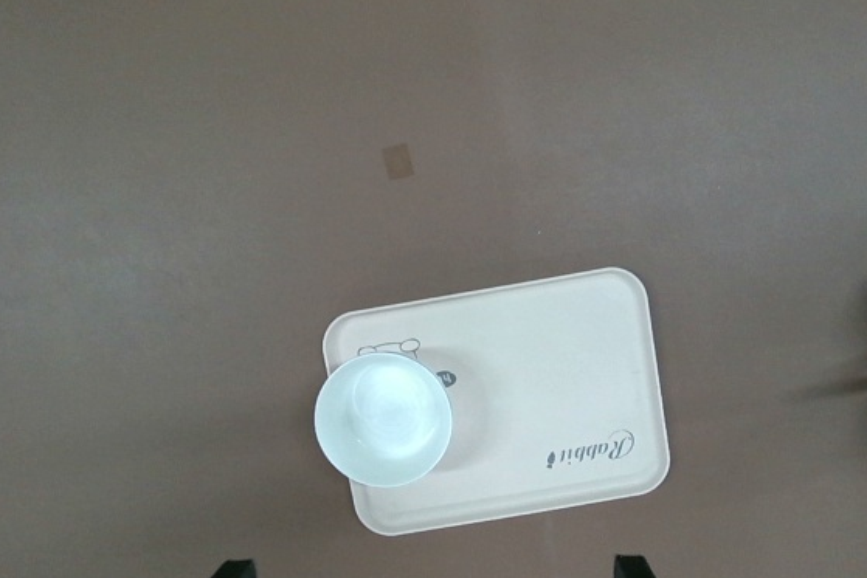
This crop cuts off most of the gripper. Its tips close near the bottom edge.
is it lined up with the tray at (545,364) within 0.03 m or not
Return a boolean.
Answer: False
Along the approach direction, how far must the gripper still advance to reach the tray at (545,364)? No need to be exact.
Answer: About 0.41 m.
